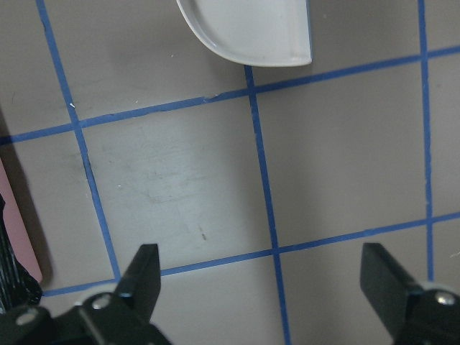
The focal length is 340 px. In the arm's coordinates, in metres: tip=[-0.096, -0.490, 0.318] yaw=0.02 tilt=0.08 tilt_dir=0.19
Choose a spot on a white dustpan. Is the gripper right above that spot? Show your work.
White dustpan: pixel (254, 32)
Spot straight below the gripper: (231, 155)
Error right in the picture ≈ 0.032 m
Error up in the picture ≈ 0.160 m
Picture right, in the arm's axes = (cos(yaw), sin(yaw)) = (cos(0.02), sin(0.02)) = (1.000, 0.020)
Picture up, in the arm's axes = (-sin(yaw), cos(yaw)) = (-0.020, 1.000)
Move = error right * picture right + error up * picture up = 0.032 * (1.000, 0.020) + 0.160 * (-0.020, 1.000) = (0.029, 0.161) m
Target = tip + move = (-0.096, -0.490) + (0.029, 0.161) = (-0.067, -0.329) m
Distance to move = sqrt(0.029^2 + 0.161^2) = 0.164 m
Lined up (within 0.02 m)? 0.164 >= 0.02, so no
